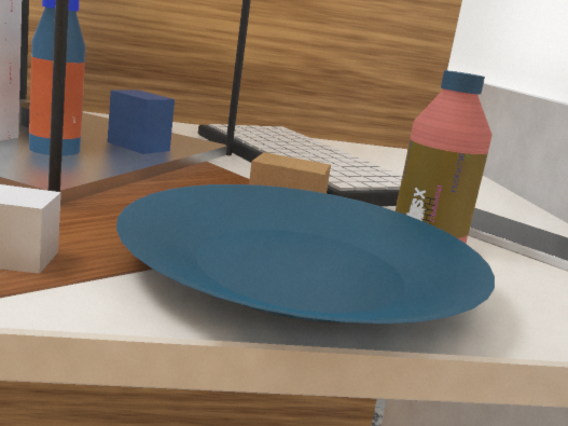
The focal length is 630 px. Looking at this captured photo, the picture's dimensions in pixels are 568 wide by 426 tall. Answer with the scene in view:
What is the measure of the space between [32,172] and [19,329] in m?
0.23

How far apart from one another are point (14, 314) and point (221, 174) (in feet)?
1.10

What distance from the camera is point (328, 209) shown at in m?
0.50

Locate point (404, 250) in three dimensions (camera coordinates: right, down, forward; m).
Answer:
(0.085, 0.026, 0.447)

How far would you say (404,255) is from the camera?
44.2 cm

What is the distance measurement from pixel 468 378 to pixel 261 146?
1.393 ft

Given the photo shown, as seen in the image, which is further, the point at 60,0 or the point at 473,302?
the point at 60,0

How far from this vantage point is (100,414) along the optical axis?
1.11 meters

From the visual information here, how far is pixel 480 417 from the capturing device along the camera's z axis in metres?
0.77

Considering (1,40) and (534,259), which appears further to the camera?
(1,40)

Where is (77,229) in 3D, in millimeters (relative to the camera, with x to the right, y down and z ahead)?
(-138, 11, 422)

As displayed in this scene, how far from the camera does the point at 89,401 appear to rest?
3.605ft

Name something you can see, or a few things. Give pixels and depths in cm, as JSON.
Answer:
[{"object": "phone", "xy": [535, 243], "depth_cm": 52.6}, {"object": "bottle", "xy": [447, 156], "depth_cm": 46.3}]

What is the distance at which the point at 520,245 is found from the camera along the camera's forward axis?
51.7cm

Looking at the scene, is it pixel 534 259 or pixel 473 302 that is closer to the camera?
pixel 473 302

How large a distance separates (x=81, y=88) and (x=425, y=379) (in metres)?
0.39

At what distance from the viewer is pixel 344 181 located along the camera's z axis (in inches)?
23.70

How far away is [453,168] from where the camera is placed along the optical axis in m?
0.47
